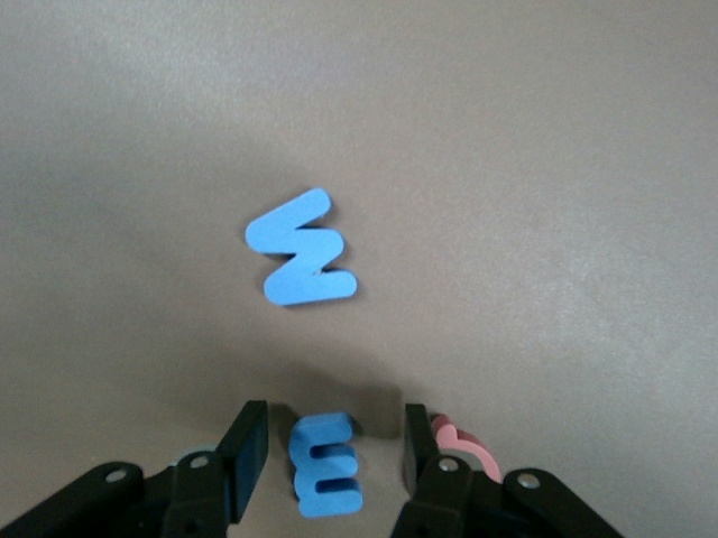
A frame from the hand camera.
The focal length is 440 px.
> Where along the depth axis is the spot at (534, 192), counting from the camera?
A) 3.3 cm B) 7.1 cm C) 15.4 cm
C
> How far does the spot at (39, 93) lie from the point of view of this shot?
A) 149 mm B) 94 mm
A
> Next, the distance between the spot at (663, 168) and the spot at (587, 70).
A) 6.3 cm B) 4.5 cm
B
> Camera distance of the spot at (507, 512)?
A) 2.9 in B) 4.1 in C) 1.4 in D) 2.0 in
B
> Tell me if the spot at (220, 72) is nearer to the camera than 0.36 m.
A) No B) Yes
B
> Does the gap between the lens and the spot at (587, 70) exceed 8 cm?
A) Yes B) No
A
